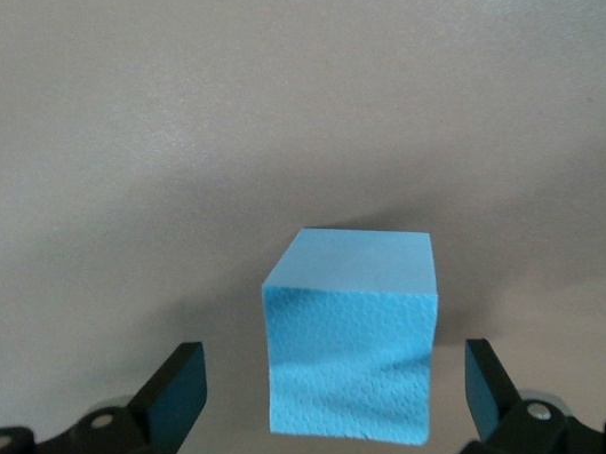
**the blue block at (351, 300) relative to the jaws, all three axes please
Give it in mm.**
Right: 6 millimeters, up: 28 millimeters, back: 23 millimeters

